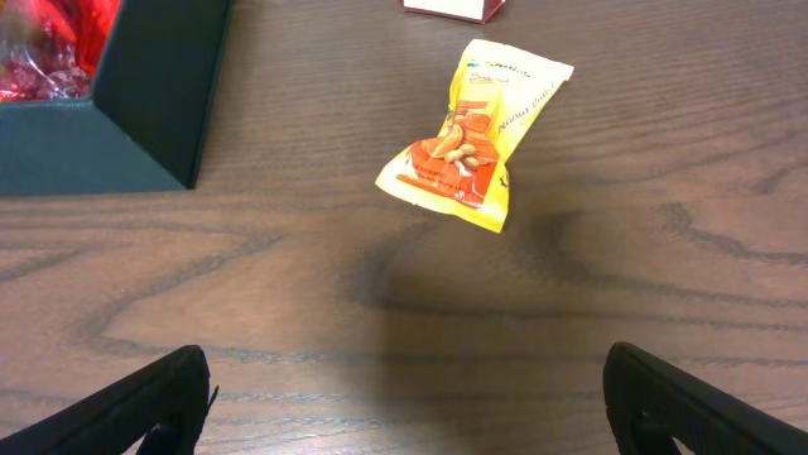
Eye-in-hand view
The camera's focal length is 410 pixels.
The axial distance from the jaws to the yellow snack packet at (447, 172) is 12 centimetres.
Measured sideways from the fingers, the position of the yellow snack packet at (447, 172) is 2 centimetres to the right.
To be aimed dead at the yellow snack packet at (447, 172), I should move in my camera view up.
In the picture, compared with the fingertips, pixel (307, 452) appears lower.
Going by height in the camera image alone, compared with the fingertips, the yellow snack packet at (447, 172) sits higher.
